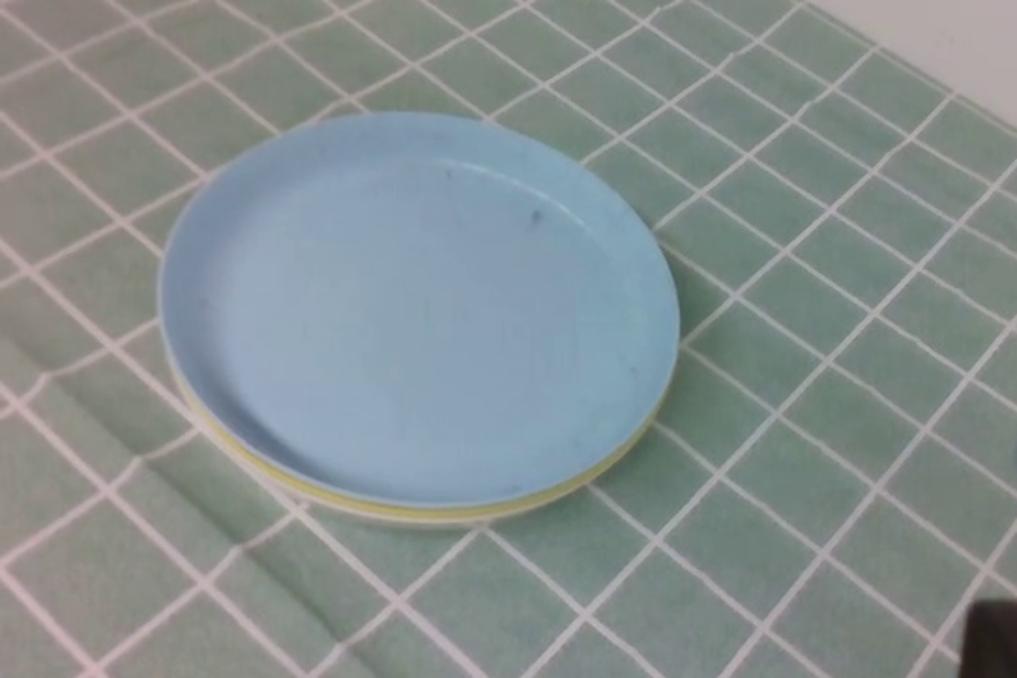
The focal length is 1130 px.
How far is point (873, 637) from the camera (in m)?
0.394
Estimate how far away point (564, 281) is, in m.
0.460
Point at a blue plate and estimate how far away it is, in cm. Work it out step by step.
Position in the image: (422, 315)
Edge pixels: (162, 318), (678, 318)
Apparent size = 678 − 162 = 516 px
Physical size ≈ 19.0 cm
Depth = focal length × physical size ÷ apparent size = 1130 × 19.0 ÷ 516 = 41.6 cm
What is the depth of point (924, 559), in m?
0.418
